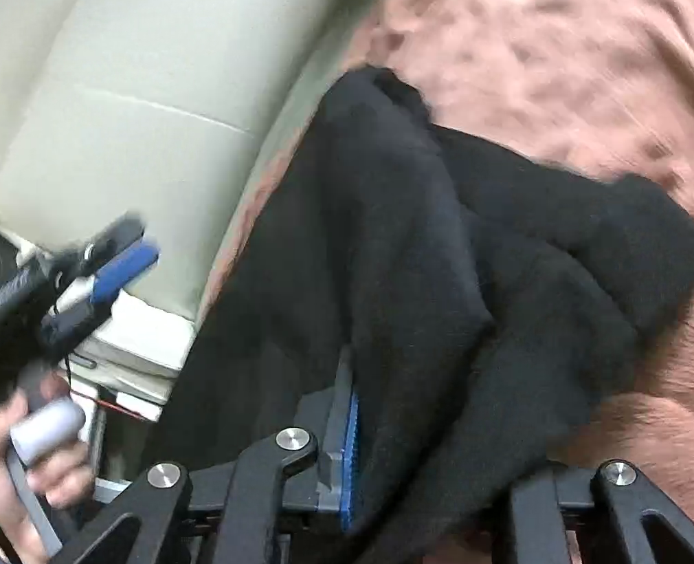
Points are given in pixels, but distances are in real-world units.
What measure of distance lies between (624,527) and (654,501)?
0.010m

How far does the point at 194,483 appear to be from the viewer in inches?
3.13

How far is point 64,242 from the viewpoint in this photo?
0.548 m

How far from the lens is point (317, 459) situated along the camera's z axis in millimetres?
87

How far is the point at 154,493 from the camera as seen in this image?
7.0cm

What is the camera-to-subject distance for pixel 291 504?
7.7 centimetres

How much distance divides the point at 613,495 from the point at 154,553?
81 millimetres

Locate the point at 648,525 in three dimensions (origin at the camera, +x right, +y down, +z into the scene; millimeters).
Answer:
(54, 47, 55)

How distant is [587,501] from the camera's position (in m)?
0.066

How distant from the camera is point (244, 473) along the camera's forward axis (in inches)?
3.08

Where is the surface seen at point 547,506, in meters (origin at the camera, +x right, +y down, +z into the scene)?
(0.035, 0.041, 0.063)

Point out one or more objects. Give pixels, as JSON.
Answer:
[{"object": "garment", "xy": [462, 234]}]

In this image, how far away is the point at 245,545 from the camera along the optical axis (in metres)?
0.061
